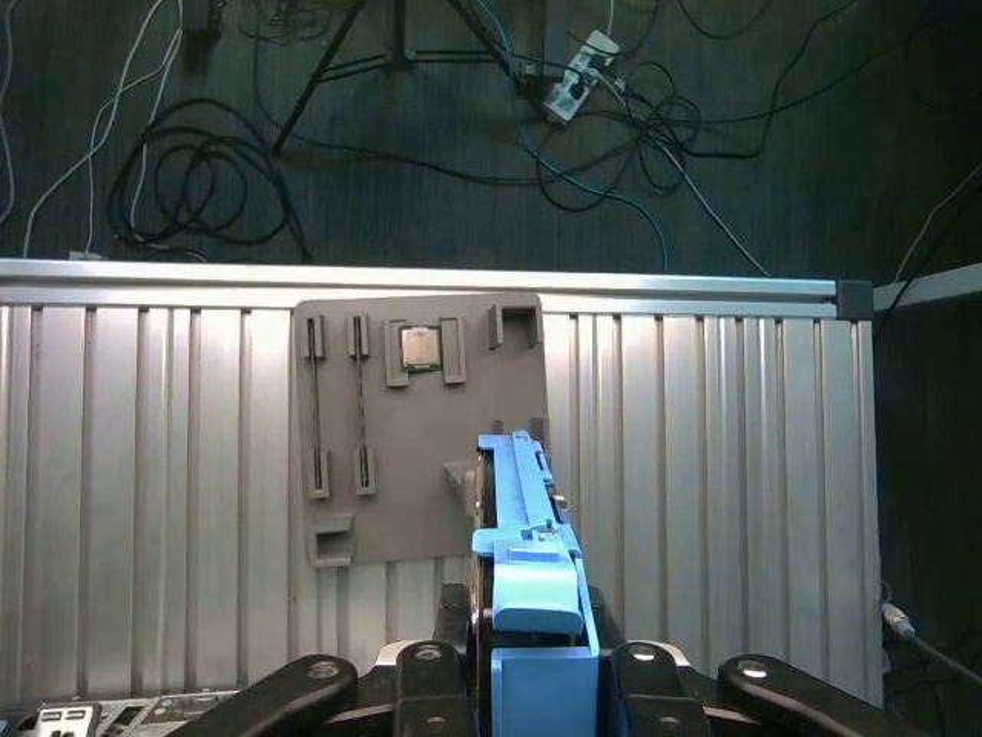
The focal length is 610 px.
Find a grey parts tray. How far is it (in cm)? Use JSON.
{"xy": [404, 376], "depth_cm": 49.9}
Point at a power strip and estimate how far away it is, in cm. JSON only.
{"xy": [568, 95], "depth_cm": 144.3}
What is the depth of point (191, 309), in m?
0.496
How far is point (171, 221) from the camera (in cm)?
130.5
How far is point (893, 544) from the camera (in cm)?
153.6
